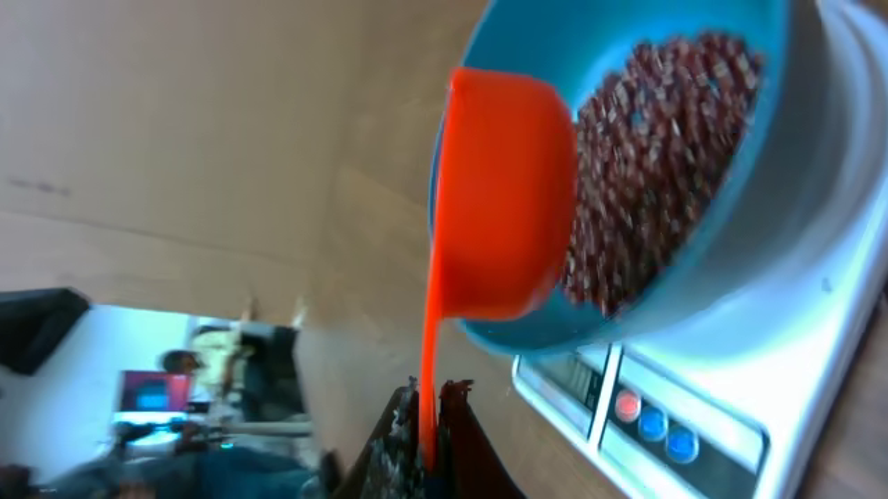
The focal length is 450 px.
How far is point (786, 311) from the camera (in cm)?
15.1
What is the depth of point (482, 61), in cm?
22.5
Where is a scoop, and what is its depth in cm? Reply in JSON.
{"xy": [507, 194], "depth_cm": 9.0}
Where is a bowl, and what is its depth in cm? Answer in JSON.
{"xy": [694, 277], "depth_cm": 11.0}
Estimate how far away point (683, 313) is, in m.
0.134
